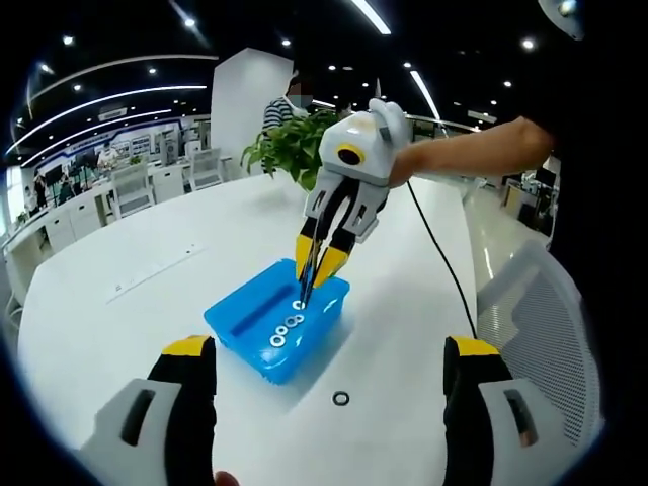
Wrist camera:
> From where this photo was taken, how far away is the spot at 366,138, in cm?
From the viewpoint of this photo, the spot at 366,138 is 17 cm away.
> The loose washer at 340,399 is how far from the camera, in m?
The loose washer at 340,399 has a depth from the camera of 0.19 m.
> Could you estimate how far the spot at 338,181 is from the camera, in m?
The spot at 338,181 appears at a camera distance of 0.24 m.
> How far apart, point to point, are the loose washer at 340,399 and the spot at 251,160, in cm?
The estimated distance from the spot at 251,160 to the loose washer at 340,399 is 66 cm.
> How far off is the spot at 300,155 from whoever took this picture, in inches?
The depth of the spot at 300,155 is 25 in.
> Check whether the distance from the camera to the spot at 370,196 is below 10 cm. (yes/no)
No
